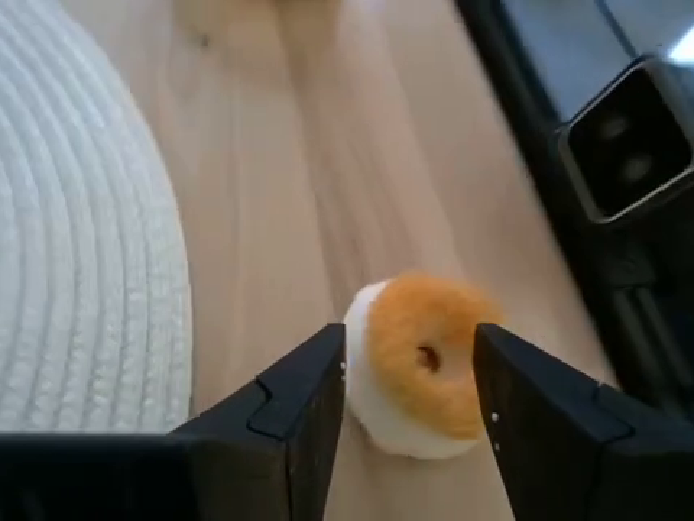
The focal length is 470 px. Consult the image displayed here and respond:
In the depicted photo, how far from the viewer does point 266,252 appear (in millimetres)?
139

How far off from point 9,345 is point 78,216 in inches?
1.44

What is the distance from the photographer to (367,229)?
0.153 m

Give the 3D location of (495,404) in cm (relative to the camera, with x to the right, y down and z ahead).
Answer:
(2.8, 2.7, 8.6)

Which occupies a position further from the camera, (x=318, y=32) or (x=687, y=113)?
(x=318, y=32)

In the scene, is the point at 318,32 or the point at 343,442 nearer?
the point at 343,442

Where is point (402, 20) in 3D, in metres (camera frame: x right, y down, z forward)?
(0.026, -0.112, 0.219)

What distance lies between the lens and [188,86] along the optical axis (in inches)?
6.41

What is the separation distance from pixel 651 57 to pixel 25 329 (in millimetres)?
200

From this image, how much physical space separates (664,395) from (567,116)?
124 mm

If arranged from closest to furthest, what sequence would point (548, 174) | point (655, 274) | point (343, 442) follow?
point (343, 442) < point (655, 274) < point (548, 174)

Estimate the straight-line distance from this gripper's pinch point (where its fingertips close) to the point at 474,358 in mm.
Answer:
16

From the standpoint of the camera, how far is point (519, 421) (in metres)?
0.077

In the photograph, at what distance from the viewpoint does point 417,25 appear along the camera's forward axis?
8.67 inches

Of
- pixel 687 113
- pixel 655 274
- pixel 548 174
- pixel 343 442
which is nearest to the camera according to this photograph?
pixel 343 442

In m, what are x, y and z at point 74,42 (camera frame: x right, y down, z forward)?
(-0.090, -0.072, 0.157)

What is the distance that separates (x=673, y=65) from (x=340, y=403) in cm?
15.3

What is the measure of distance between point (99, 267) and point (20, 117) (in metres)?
0.054

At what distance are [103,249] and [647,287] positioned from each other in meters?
0.175

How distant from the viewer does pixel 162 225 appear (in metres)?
0.133

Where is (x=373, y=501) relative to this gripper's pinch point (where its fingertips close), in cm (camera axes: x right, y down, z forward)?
(-0.8, 3.9, 0.5)

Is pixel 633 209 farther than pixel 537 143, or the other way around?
pixel 537 143

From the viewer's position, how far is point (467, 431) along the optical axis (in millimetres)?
109

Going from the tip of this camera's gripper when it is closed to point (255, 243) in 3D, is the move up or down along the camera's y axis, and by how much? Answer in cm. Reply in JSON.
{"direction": "up", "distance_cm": 2.5}

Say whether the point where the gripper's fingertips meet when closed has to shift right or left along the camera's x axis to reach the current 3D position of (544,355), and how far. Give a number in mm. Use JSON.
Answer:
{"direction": "right", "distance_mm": 22}

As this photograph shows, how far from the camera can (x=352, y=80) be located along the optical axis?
0.187 m

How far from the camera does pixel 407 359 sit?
0.111m
